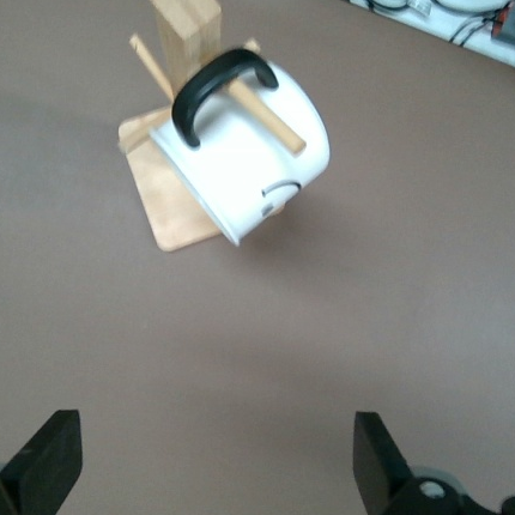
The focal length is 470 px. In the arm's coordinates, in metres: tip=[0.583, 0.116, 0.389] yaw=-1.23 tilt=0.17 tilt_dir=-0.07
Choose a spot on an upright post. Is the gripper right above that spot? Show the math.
Upright post: at (188, 18)
Where the gripper would land: (217, 336)
Gap right in the picture ≈ -0.011 m
Gap up in the picture ≈ 0.187 m
Picture right, in the arm's axes = (cos(yaw), sin(yaw)) = (cos(-1.23), sin(-1.23)) = (0.334, -0.942)
Picture up, in the arm's axes = (-sin(yaw), cos(yaw)) = (0.942, 0.334)
Move = gap right * picture right + gap up * picture up = -0.011 * (0.334, -0.942) + 0.187 * (0.942, 0.334) = (0.172, 0.073) m
Goal = tip + move = (0.583, 0.116) + (0.172, 0.073) = (0.755, 0.189) m
Length of the move = sqrt(0.172^2 + 0.073^2) = 0.187 m
Lined up (within 0.02 m)? 0.187 >= 0.02, so no
